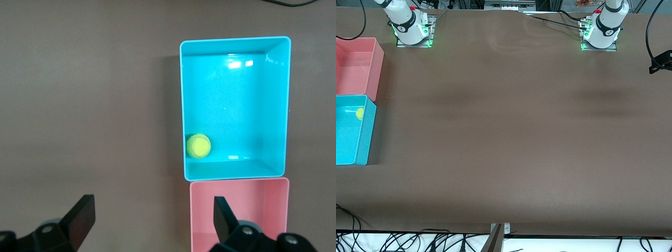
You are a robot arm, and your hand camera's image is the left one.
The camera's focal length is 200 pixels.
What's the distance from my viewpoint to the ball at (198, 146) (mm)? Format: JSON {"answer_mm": 522}
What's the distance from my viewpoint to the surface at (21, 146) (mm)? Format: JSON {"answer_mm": 580}
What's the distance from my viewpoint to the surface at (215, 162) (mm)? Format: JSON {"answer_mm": 581}
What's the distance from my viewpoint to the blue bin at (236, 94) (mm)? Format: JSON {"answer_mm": 558}
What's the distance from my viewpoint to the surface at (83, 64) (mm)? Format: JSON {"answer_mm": 544}
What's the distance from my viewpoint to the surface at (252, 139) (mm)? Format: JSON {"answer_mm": 578}
